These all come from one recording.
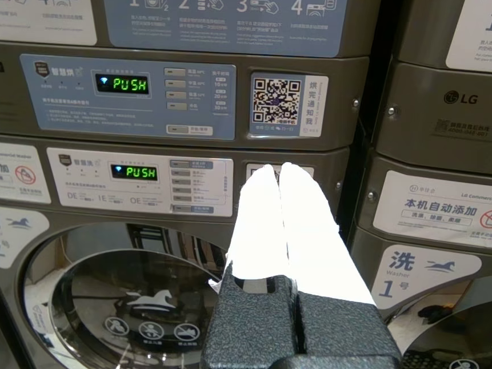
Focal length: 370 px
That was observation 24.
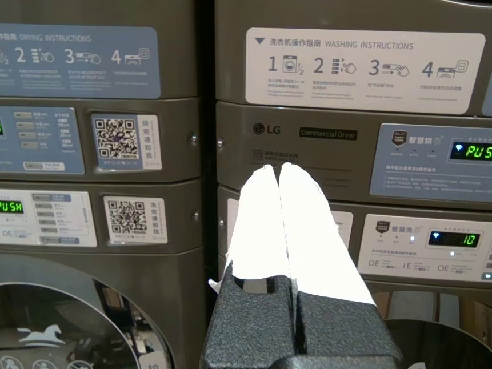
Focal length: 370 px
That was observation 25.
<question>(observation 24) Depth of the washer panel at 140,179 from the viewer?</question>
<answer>570mm.</answer>
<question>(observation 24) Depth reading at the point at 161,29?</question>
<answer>455mm.</answer>
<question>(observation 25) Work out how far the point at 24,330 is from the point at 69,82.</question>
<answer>530mm.</answer>
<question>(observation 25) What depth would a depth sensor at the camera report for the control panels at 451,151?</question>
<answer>490mm.</answer>
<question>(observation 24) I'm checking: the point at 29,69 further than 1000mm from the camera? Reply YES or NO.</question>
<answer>NO.</answer>
